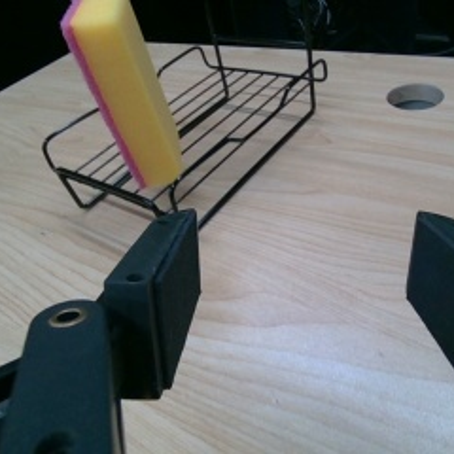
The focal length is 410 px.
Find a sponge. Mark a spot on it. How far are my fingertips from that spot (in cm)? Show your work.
Where the fingertips would meet: pixel (304, 250), depth ≈ 11.2 cm
Sponge: pixel (101, 29), depth ≈ 21.0 cm
Forward = object depth - fingertip depth = 21.0 - 11.2 = 9.8 cm
Right of the fingertips ≈ -9.6 cm
Down from the fingertips ≈ -10.8 cm
Distance = sqrt(forward^2 + right^2 + down^2) = sqrt(9.8^2 + (-9.6)^2 + (-10.8)^2) = 17.5 cm
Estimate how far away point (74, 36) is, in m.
0.21
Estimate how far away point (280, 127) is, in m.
0.38
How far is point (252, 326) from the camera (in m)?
0.23
